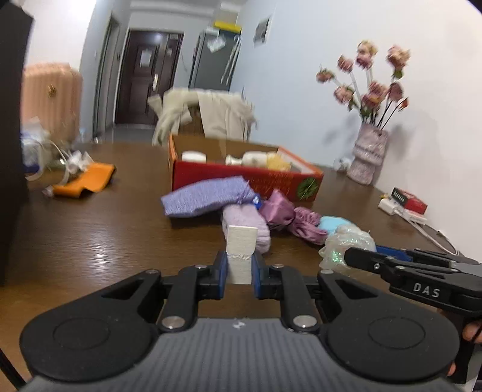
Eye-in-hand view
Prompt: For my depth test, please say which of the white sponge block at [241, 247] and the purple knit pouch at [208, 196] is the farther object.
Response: The purple knit pouch

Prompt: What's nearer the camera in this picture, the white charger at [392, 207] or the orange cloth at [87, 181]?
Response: The orange cloth

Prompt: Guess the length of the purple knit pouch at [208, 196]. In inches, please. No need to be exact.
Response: 6 in

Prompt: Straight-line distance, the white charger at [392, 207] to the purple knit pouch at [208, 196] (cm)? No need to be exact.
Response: 55 cm

